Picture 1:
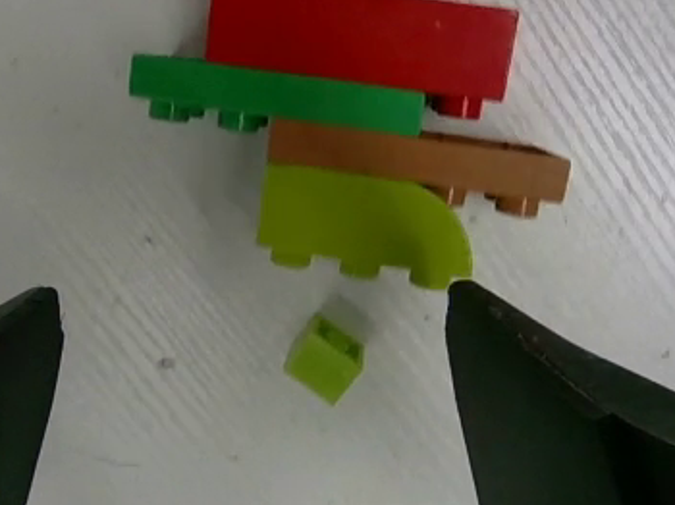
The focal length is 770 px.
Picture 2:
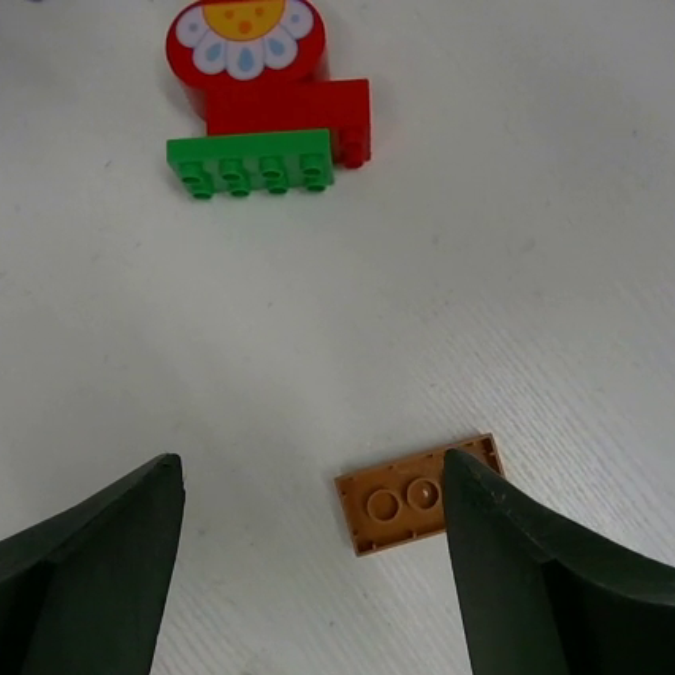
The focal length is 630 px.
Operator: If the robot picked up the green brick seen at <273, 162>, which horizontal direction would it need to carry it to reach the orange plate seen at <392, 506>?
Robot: right
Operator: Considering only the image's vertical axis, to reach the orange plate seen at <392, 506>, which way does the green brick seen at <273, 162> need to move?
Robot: down
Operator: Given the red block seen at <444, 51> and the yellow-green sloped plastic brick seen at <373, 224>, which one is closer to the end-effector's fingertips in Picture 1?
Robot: the yellow-green sloped plastic brick
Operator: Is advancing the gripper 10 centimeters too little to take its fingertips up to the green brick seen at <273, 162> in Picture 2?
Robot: yes
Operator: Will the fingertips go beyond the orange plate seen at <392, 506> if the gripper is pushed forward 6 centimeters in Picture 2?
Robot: yes
